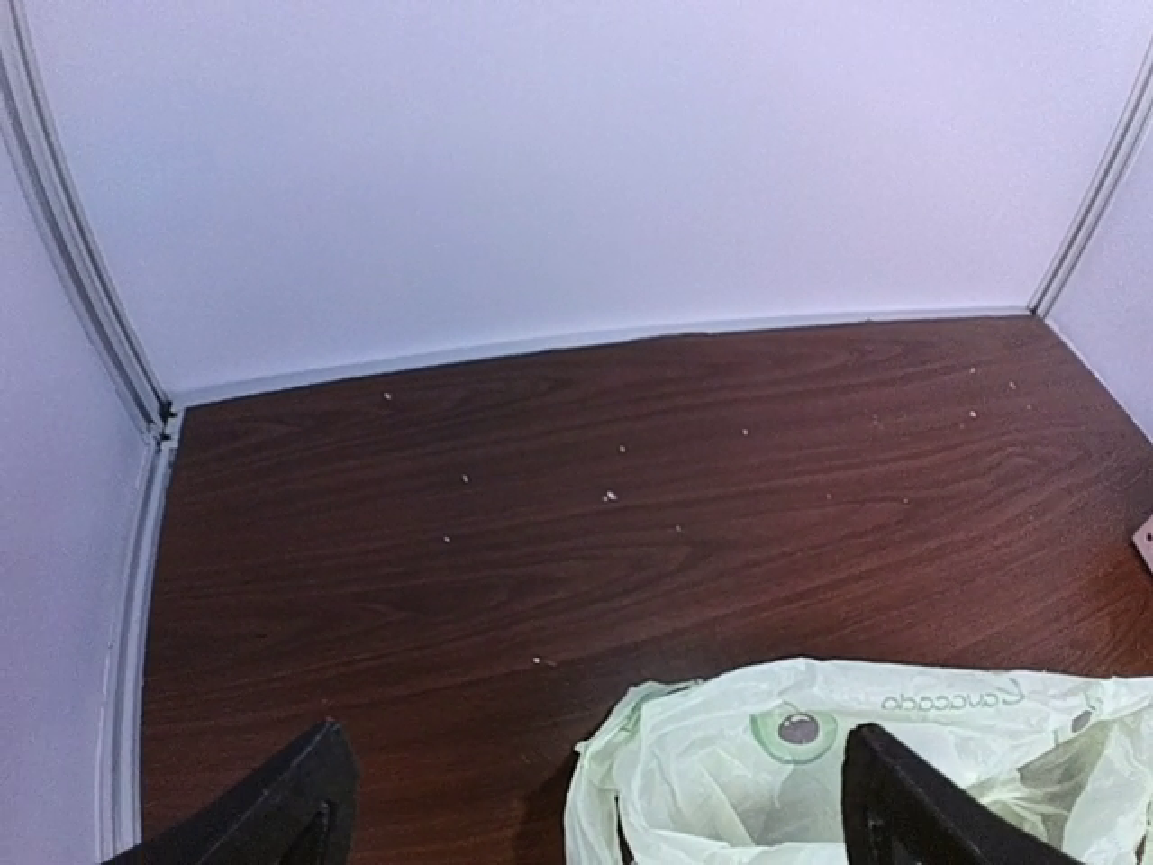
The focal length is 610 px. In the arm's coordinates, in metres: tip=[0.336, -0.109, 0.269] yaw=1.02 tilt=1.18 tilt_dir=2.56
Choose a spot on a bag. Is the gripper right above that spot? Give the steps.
Bag: pixel (717, 770)
Where the gripper would land: below the picture
Gap right in the picture ~ 0.077 m
Gap up in the picture ~ 0.047 m
Picture right, in the arm's axes = (cos(yaw), sin(yaw)) = (cos(1.02), sin(1.02)) = (0.523, 0.852)
Picture up, in the arm's axes = (-sin(yaw), cos(yaw)) = (-0.852, 0.523)
Move = gap right * picture right + gap up * picture up = 0.077 * (0.523, 0.852) + 0.047 * (-0.852, 0.523) = (0.000, 0.090) m
New position = tip + move = (0.336, -0.109) + (0.000, 0.090) = (0.336, -0.019) m
Distance to move = sqrt(0.000**2 + 0.090**2) = 0.090 m
Lined up (within 0.02 m)? 0.090 >= 0.02, so no
